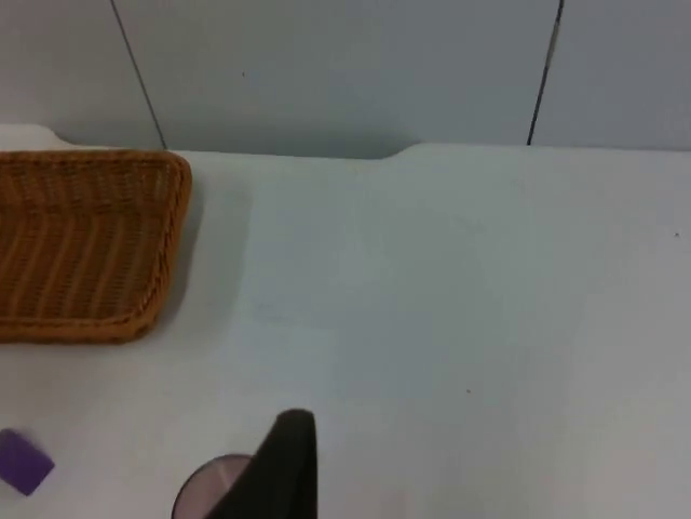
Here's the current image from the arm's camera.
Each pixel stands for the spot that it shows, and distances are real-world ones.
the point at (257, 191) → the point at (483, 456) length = 34.3 cm.
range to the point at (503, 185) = 66.3 cm.
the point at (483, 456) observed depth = 49.2 cm.
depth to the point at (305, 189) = 67.1 cm.
